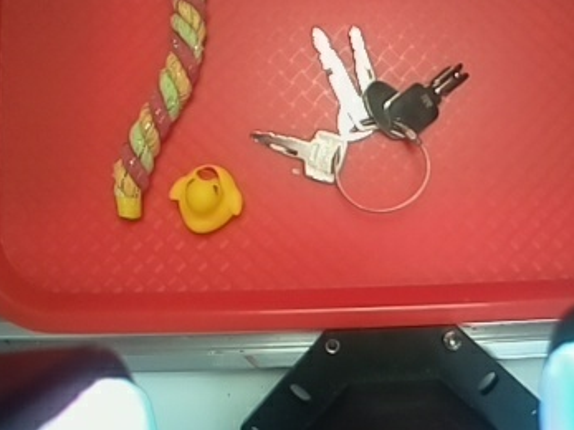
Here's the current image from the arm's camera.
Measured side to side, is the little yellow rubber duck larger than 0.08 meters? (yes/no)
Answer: no
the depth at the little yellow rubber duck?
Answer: 0.281 meters
